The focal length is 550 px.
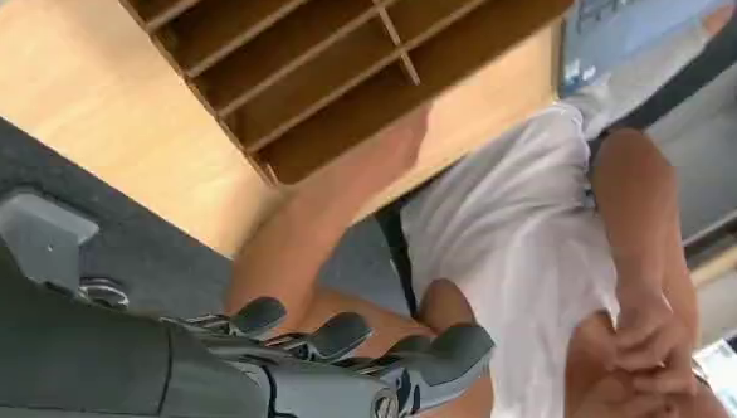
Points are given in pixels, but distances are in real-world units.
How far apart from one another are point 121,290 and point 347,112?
6.191ft

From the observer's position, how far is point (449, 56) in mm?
310

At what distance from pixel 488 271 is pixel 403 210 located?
17.3 centimetres

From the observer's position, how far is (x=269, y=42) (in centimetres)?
28.9

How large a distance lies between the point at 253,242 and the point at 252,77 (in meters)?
0.316

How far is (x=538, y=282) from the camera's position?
70.7 centimetres

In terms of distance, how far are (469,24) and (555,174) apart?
481 millimetres

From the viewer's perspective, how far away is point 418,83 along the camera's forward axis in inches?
12.17

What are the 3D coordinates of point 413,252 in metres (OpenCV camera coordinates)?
(0.062, 0.062, 0.785)

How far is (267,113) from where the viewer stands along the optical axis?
0.301 meters

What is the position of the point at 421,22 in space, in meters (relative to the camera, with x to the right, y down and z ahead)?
(0.028, -0.099, 0.291)

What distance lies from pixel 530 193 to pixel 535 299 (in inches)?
5.58

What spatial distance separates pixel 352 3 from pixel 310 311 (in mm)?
371

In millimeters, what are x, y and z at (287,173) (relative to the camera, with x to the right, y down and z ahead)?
(-48, -21, 315)

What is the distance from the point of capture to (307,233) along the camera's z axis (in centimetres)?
54.0

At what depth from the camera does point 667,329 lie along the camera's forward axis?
0.573m

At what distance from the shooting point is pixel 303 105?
0.972ft

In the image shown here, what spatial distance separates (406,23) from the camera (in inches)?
11.53
